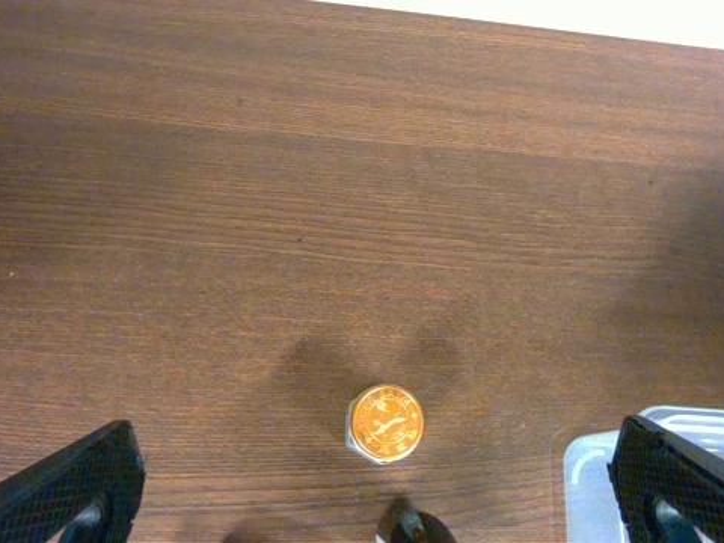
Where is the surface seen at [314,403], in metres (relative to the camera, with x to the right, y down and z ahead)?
(-0.030, 0.084, 0.313)

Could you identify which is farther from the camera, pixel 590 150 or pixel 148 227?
pixel 590 150

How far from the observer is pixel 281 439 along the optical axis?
0.304 meters

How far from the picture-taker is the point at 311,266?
0.348 meters

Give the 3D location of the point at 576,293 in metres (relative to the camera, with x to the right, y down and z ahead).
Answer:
(0.161, 0.016, 0.359)

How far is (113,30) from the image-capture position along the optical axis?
0.411 m

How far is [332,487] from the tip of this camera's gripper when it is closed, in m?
0.224

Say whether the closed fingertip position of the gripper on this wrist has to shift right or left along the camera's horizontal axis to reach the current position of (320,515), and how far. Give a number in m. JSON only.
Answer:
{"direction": "left", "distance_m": 0.027}

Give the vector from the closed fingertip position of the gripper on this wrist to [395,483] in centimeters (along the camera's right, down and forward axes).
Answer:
(1.8, 9.6, 20.4)

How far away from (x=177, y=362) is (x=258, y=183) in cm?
14.1

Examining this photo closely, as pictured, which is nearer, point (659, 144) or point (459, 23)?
point (659, 144)

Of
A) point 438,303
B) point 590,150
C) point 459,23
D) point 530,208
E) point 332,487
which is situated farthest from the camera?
point 459,23

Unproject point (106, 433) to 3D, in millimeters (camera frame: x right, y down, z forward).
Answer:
(-45, 29, 88)

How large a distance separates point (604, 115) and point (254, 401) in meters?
0.378

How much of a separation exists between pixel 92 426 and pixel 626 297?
1.227 feet

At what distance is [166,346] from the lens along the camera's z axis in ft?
1.046

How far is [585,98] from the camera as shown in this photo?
1.418ft

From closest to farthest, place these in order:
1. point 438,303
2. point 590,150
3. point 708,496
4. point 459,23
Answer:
point 708,496 → point 438,303 → point 590,150 → point 459,23

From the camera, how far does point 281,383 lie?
0.316 meters

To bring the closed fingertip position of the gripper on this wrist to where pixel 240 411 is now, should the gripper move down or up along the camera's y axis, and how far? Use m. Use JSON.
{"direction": "down", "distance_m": 0.053}

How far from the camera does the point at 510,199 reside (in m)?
0.384

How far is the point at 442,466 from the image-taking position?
12.01 inches

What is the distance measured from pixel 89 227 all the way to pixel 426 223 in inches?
9.37

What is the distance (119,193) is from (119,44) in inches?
5.57

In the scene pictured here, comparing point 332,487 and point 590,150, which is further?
point 590,150

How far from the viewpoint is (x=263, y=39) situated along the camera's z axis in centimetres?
42.2

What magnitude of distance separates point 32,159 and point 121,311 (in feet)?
0.455
